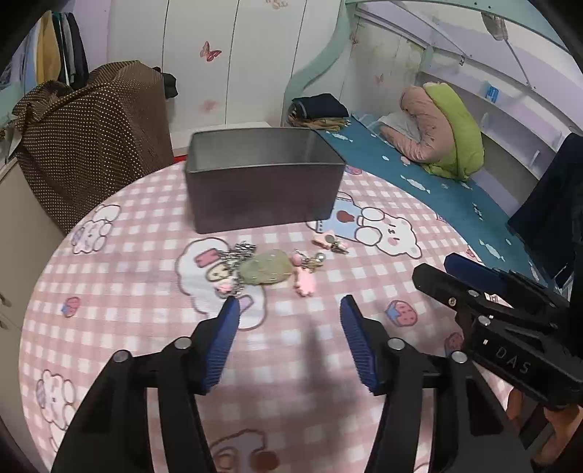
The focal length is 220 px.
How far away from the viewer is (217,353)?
0.260 ft

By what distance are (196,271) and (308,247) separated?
4.11 inches

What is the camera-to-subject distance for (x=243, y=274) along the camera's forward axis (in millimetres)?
175

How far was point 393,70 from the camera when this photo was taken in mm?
1279

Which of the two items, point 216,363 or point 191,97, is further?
point 191,97

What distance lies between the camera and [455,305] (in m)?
0.101

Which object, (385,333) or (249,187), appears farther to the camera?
(249,187)

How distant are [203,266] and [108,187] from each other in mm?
616

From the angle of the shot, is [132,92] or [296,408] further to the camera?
[132,92]

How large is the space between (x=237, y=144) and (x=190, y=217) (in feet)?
0.329

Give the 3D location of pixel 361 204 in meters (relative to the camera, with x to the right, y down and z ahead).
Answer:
(0.087, -0.049, 0.274)

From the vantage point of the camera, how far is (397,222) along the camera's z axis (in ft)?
0.858

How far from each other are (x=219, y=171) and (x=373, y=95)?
1828 millimetres

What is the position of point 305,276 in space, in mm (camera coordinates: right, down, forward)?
(11, 27, 184)

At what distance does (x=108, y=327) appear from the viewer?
0.127 m

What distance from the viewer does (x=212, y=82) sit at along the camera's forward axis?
103.0 centimetres

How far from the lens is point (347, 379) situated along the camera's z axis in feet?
0.442

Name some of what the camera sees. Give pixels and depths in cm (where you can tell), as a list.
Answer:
- silver chain (241, 250)
- small pink clip (330, 242): 21.4 cm
- brown dotted bag (91, 135)
- pink checked cloth (128, 328): 13.2 cm
- grey metal box (264, 182): 18.5 cm
